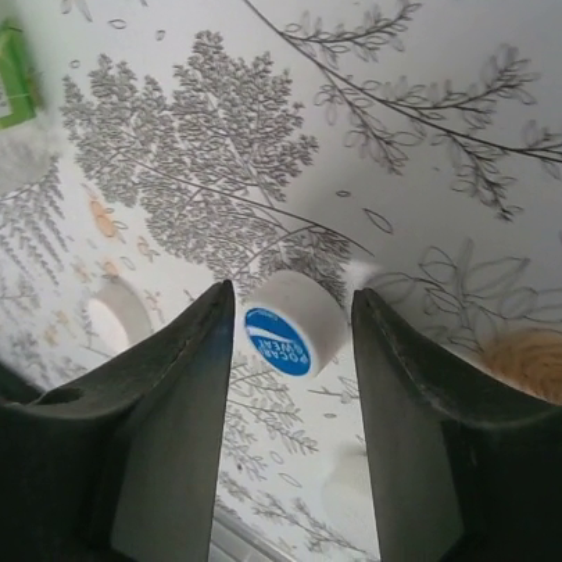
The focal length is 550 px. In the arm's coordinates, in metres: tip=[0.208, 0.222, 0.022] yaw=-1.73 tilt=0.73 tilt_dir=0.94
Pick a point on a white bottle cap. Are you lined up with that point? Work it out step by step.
White bottle cap: at (294, 322)
Spot straight below the gripper: (293, 296)
Offset right in the image ≈ 0.005 m
Offset up in the image ≈ -0.002 m
Image right, in the arm's axes = (cos(yaw), sin(yaw)) = (cos(-1.73), sin(-1.73)) = (-0.159, -0.987)
Image up, in the arm's axes = (-sin(yaw), cos(yaw)) = (0.987, -0.159)
Move = offset right * image right + offset up * image up = 0.005 * (-0.159, -0.987) + (-0.002) * (0.987, -0.159) = (-0.003, -0.005) m
New position = tip + move = (0.208, 0.222) + (-0.003, -0.005) = (0.205, 0.217) m
Distance to move = sqrt((-0.003)^2 + (-0.005)^2) = 0.006 m
Lined up (within 0.02 m)? 0.006 < 0.02, so yes
